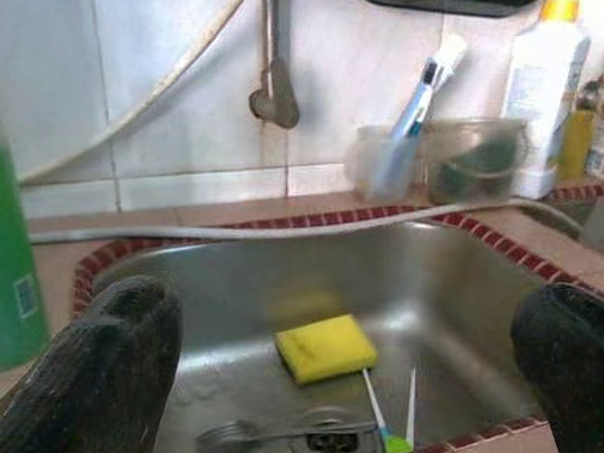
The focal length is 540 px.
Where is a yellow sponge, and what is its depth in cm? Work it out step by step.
Location: (326, 349)
Edge pixels: (285, 360), (366, 338)
Apparent size = √((366 − 285)² + (360 − 338)²) = 84 px
Real size ≈ 9.5 cm
Distance = focal length × real size ÷ apparent size = 540 × 9.5 ÷ 84 = 61.1 cm
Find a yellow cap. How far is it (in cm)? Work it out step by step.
Location: (560, 9)
Edge pixels: (543, 8), (578, 9)
Apparent size = √((578 − 543)² + (9 − 8)²) = 35 px
Real size ≈ 3.7 cm
Distance = focal length × real size ÷ apparent size = 540 × 3.7 ÷ 35 = 57.1 cm
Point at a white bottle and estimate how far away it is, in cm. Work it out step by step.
Location: (551, 51)
Edge pixels: (507, 86), (571, 103)
Apparent size = √((571 − 507)² + (103 − 86)²) = 66 px
Real size ≈ 7.5 cm
Distance = focal length × real size ÷ apparent size = 540 × 7.5 ÷ 66 = 61.4 cm
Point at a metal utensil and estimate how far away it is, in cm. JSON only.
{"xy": [234, 437], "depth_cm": 50.9}
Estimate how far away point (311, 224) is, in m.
0.580
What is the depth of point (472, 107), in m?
0.685
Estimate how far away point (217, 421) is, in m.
0.527
